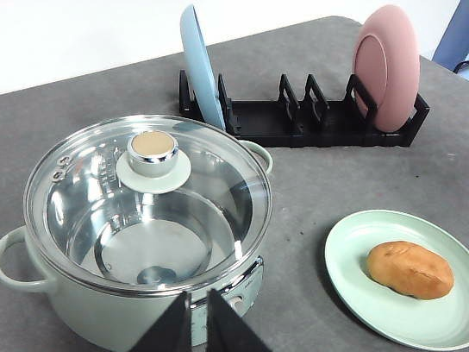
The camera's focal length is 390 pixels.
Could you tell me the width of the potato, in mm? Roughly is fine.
Around 63 millimeters, I'd say.
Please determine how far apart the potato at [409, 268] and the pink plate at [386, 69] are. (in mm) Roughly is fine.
Best guess: 316 millimeters.
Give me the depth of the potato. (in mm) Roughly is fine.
Somewhere near 461 millimeters.
